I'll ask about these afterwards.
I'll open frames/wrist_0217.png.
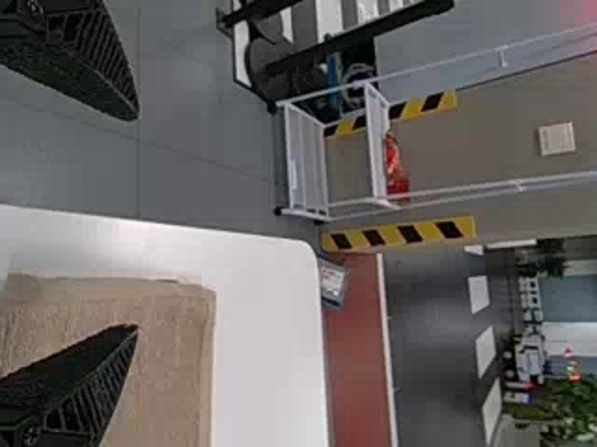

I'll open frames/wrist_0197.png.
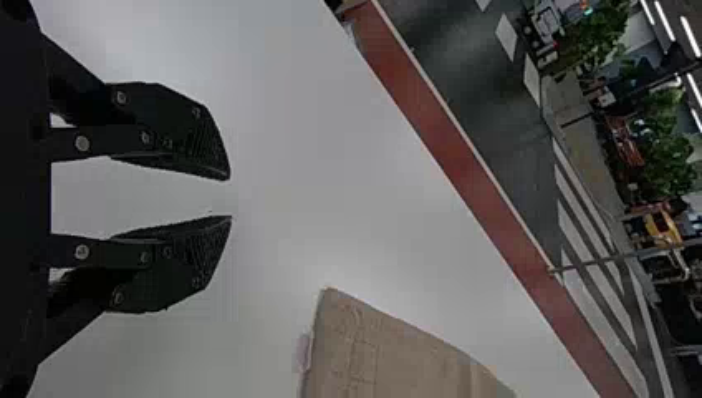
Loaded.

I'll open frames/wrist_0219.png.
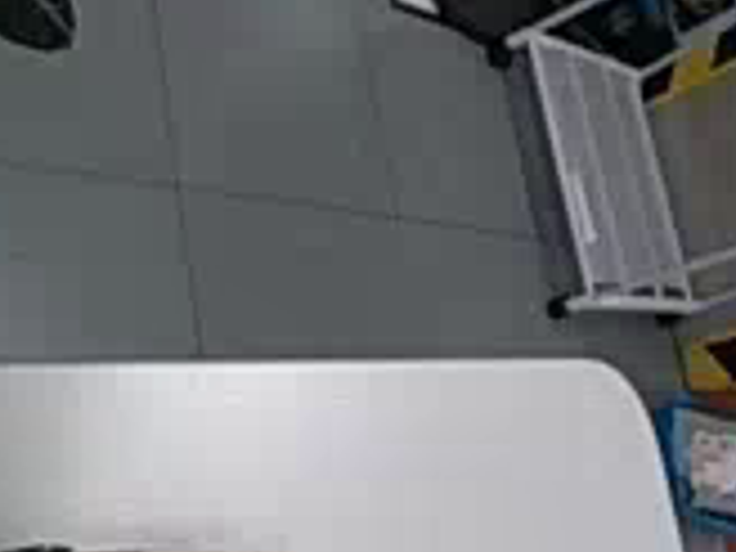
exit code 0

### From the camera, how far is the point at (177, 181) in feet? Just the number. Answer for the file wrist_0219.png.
4.3

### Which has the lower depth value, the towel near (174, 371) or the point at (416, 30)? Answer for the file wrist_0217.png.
towel near (174, 371)

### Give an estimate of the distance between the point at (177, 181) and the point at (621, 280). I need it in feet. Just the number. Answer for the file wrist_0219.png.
3.0

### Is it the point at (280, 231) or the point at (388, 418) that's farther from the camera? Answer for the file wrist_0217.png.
point at (388, 418)

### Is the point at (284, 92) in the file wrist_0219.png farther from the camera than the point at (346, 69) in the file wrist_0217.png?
No.

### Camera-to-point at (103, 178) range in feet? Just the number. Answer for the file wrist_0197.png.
0.7

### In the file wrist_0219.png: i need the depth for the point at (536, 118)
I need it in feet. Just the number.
6.3

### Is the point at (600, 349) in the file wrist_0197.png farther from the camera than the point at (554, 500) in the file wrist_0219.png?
Yes.

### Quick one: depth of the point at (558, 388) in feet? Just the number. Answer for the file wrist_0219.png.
1.2

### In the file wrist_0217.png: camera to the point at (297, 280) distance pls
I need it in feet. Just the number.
1.6

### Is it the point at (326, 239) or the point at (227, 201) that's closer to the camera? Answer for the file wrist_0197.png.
point at (227, 201)

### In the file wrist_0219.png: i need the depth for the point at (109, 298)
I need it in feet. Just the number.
3.9

